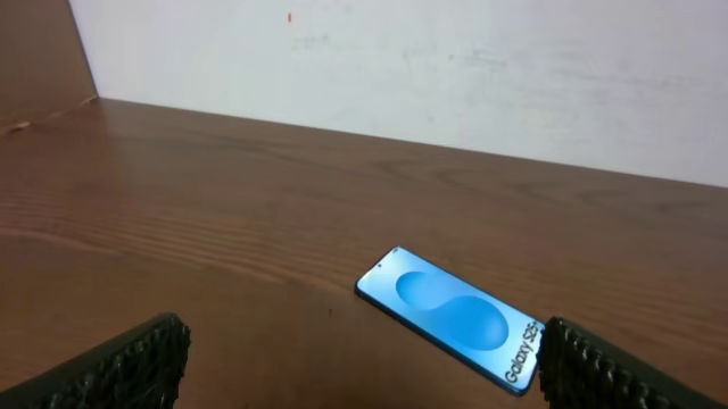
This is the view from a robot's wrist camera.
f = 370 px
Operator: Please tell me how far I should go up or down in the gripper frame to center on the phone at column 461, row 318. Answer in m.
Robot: down: 0.150 metres
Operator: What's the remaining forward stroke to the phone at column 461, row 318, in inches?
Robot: ~6.5 inches
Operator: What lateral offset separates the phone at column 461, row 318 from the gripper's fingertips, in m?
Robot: right: 0.080 metres
